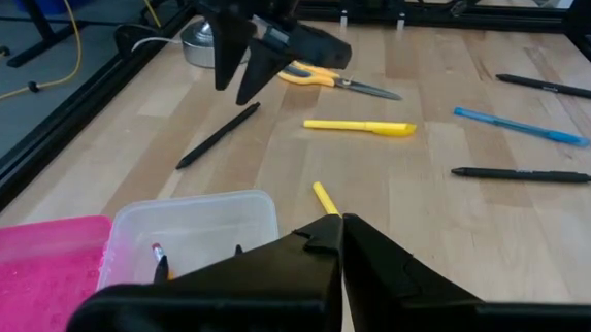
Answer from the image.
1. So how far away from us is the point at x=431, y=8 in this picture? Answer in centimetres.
64.1 centimetres.
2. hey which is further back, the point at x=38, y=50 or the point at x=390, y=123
The point at x=38, y=50.
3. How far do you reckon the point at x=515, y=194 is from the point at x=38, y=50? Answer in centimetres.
322.8 centimetres.
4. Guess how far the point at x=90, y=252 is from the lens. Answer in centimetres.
29.7 centimetres.
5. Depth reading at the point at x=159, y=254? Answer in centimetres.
28.7 centimetres.
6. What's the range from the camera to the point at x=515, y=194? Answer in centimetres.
33.9 centimetres.
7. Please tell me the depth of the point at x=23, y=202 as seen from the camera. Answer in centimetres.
34.1 centimetres.
